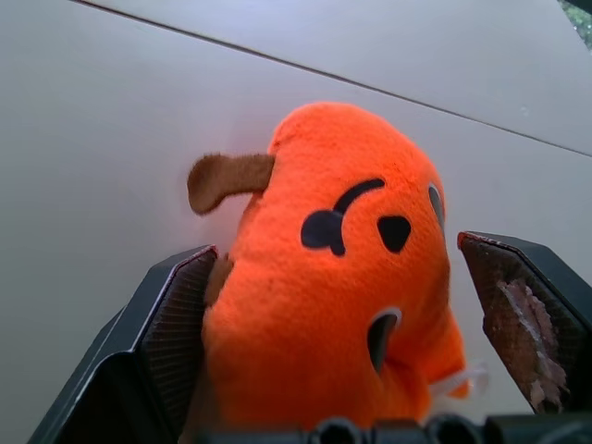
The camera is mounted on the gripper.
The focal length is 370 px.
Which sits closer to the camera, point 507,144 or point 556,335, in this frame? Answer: point 556,335
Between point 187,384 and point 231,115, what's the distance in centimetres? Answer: 9.5 cm
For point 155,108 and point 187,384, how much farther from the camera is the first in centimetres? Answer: 4.7 cm
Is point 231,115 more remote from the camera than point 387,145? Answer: yes
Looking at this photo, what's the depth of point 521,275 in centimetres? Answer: 7.5 cm
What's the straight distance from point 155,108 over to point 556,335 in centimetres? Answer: 12.5 cm
